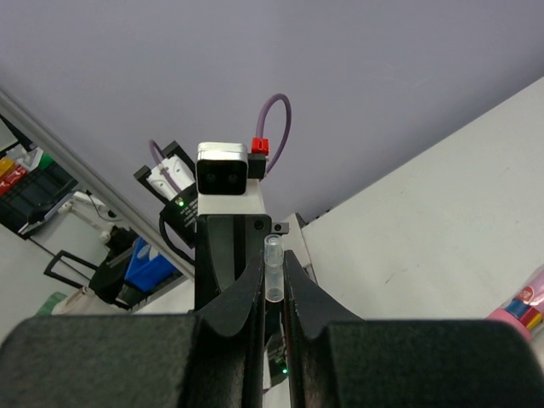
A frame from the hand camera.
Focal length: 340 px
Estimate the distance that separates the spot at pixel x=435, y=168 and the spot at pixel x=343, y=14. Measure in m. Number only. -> 0.349
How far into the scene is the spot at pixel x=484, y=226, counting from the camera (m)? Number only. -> 0.514
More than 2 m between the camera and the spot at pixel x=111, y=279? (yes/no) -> no
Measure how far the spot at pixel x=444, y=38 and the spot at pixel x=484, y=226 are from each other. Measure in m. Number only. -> 0.401
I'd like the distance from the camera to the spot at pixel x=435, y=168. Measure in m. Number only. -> 0.672
